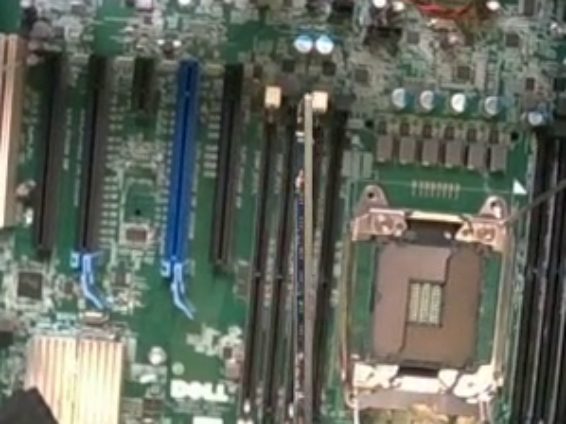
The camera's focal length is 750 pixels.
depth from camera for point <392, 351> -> Somewhere near 13.6 inches.
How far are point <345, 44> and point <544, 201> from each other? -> ~4.5 inches
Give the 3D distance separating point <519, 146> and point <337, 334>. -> Looks like 4.7 inches.
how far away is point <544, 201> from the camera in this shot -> Its depth is about 13.5 inches.
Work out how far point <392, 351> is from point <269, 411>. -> About 2.5 inches.
